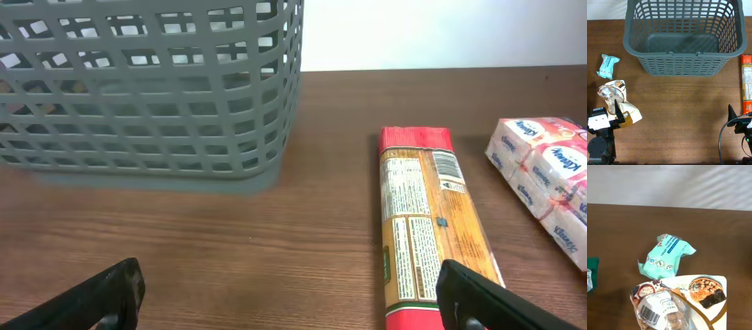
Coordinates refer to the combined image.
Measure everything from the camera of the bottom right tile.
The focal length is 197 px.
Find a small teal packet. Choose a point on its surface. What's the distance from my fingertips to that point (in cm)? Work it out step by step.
Where the fingertips would meet: pixel (659, 306), depth ≈ 9.5 cm
Small teal packet: pixel (666, 257), depth ≈ 33.8 cm
Ahead = object depth - fingertip depth = 33.8 - 9.5 = 24.3 cm
Right of the fingertips ≈ 1.0 cm
Down from the fingertips ≈ 0.2 cm
Distance = √(ahead² + right² + down²) = √(24.3² + 1.0² + 0.2²) = 24.3 cm
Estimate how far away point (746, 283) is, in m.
0.34
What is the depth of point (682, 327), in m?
0.21
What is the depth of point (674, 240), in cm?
37.6
